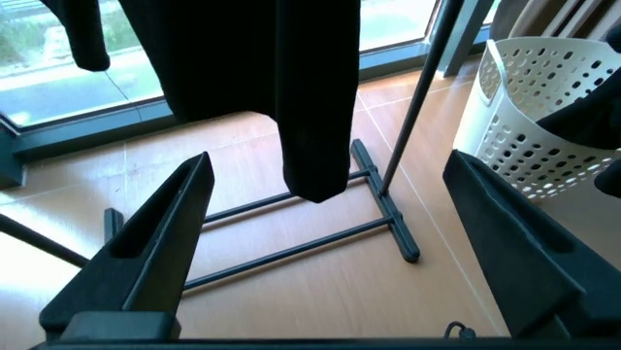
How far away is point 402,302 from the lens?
0.868 meters

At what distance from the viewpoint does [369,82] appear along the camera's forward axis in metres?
1.391

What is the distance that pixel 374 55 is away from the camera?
4.451ft

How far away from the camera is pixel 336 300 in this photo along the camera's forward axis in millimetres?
877

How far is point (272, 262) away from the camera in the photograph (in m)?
0.946

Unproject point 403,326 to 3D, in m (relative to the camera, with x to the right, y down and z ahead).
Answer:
(0.257, 0.402, 0.838)

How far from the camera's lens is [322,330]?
2.744ft

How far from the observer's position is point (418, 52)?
136.9 cm

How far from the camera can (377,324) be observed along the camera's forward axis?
841 millimetres

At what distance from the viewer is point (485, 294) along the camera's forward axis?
2.876 feet
